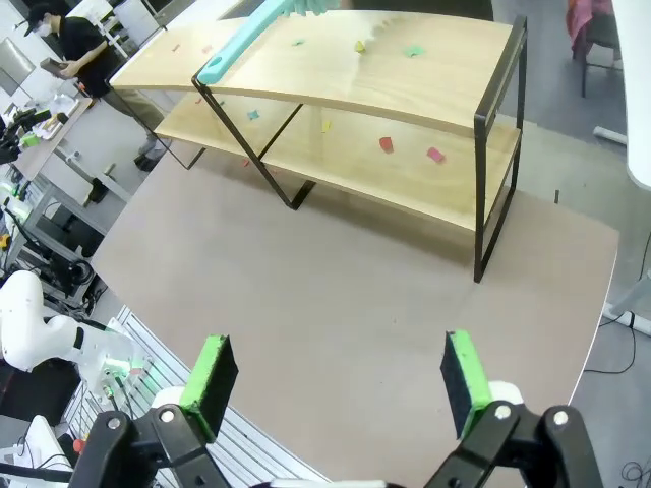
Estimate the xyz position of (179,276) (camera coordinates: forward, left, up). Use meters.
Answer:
(0.798, 0.335, -0.056)

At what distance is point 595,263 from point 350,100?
48.2 cm

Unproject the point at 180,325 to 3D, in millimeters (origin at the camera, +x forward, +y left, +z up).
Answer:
(735, 310, -159)

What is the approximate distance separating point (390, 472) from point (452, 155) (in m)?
0.482

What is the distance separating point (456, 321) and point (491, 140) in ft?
0.936

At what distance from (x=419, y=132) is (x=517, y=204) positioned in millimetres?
231

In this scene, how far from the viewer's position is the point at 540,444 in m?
0.075

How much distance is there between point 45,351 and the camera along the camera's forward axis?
64.1cm

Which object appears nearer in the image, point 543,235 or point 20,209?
point 543,235

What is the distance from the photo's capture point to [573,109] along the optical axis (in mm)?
1511

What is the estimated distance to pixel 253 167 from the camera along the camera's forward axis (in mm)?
874

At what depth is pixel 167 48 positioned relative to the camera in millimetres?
650

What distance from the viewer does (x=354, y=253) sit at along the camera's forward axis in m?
0.669

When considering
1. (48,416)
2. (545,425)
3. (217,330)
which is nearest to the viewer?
(545,425)

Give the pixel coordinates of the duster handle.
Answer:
(240, 47)

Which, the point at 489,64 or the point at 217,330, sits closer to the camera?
the point at 489,64

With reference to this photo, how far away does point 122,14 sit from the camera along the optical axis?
8.907 ft

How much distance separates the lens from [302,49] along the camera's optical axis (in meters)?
0.442
